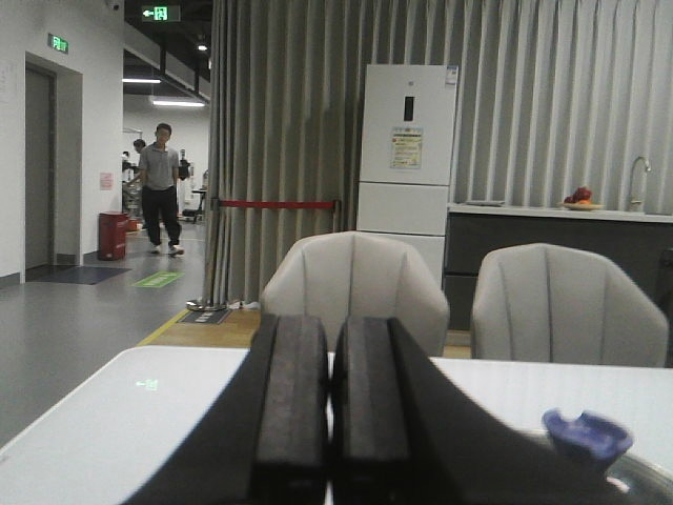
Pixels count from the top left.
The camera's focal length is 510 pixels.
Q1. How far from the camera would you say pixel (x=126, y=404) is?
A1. 0.649 metres.

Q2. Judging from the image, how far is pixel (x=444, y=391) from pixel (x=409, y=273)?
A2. 1.302 metres.

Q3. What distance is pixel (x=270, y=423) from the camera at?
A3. 0.077 metres.

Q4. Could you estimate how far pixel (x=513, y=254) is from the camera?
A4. 1.418 metres.

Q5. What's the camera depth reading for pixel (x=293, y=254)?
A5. 1.392 metres.

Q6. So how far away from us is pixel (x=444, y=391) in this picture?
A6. 0.081 metres.

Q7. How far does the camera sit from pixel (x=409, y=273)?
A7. 1.368 metres.

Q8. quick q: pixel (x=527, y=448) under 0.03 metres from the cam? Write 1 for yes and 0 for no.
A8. 0

